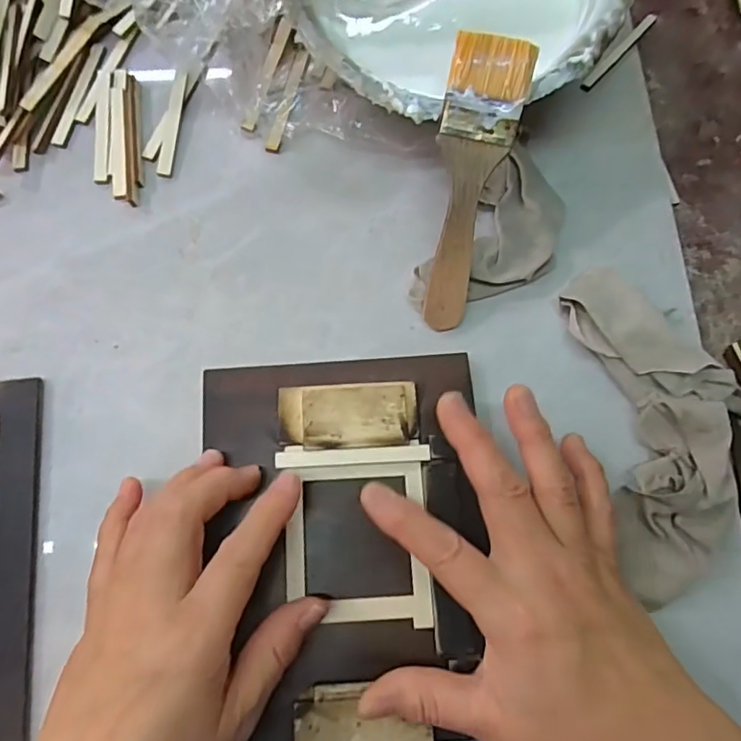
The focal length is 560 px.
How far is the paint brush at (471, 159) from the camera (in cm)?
30.2
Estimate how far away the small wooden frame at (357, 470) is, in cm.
27.9
